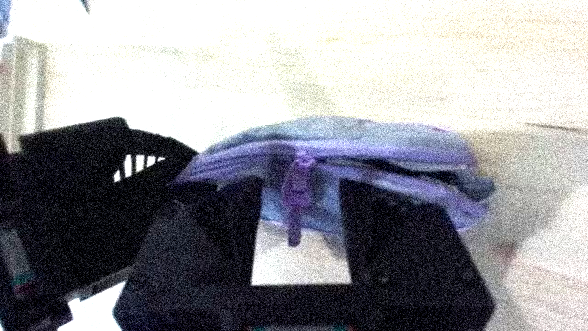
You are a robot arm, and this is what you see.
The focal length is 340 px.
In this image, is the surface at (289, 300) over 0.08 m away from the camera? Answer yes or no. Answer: yes
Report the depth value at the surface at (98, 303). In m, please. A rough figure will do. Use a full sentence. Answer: The surface at (98, 303) has a depth from the camera of 0.43 m.
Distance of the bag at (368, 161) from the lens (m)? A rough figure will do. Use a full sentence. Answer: Measured from the camera, the bag at (368, 161) is 0.20 m away.
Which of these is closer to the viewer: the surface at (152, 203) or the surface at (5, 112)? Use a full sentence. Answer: Weighing the surface at (152, 203) against the surface at (5, 112) for camera distance, the nearer is the surface at (152, 203).
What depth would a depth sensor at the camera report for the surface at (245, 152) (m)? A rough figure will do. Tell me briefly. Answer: The surface at (245, 152) is at a depth of 0.21 m.
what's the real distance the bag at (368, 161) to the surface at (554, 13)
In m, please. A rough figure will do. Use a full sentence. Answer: The direct distance between the bag at (368, 161) and the surface at (554, 13) works out to 0.16 m.
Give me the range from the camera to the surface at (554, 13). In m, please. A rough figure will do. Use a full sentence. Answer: Relative to the camera, the surface at (554, 13) sits at a depth of 0.22 m.
